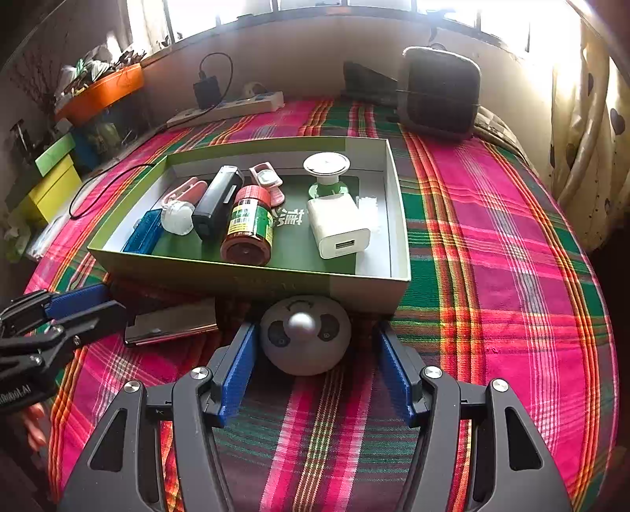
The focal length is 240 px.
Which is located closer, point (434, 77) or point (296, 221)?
point (296, 221)

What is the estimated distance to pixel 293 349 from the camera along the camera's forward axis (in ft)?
0.35

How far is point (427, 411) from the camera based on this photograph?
0.06 meters

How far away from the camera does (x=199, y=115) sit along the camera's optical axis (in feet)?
1.25

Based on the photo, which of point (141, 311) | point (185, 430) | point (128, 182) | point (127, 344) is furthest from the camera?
point (128, 182)

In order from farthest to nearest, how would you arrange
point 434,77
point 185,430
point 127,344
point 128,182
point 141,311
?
point 128,182, point 434,77, point 141,311, point 127,344, point 185,430

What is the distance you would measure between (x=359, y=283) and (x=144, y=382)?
0.14m

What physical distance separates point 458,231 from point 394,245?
68 mm

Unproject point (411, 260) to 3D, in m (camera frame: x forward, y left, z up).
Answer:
(0.154, -0.066, 0.003)

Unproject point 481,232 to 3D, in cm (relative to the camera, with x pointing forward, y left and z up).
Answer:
(16.5, -14.0, 2.6)

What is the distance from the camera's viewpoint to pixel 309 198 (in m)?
0.20

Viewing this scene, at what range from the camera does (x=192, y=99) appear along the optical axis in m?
0.45

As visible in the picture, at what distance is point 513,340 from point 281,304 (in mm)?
146

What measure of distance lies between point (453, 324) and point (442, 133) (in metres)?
0.28

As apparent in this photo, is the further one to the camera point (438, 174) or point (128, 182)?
point (128, 182)

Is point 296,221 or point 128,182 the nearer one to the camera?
point 296,221

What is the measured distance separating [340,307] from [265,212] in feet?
0.26

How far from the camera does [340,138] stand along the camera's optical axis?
0.636 feet

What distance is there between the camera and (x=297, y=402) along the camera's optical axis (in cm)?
10.7

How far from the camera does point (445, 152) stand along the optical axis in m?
0.25

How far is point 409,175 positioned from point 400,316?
15.4 centimetres

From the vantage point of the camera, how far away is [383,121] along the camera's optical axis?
0.32 metres

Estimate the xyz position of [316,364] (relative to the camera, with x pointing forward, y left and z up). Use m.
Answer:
(0.108, -0.002, -0.048)
